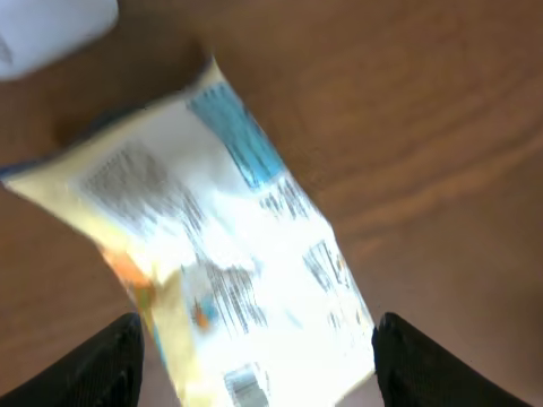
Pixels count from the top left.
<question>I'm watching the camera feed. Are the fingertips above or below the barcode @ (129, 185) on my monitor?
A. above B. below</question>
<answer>B.</answer>
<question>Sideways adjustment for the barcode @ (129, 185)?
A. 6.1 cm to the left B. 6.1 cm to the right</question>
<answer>A.</answer>
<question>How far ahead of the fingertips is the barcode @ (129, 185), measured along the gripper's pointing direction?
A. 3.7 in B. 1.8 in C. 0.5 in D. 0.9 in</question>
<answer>A.</answer>
